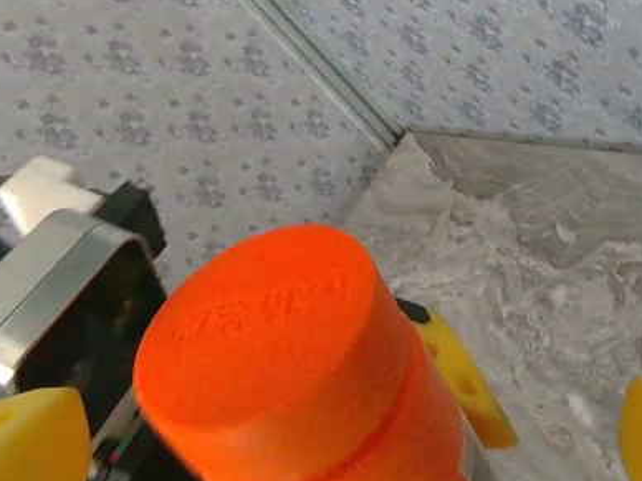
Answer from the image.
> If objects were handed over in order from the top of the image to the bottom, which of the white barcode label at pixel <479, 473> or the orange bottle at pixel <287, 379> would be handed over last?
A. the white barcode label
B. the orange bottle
A. the white barcode label
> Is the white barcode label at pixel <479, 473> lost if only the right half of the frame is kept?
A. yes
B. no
B. no
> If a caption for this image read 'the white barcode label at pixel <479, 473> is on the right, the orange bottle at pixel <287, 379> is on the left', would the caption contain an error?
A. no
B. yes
A. no
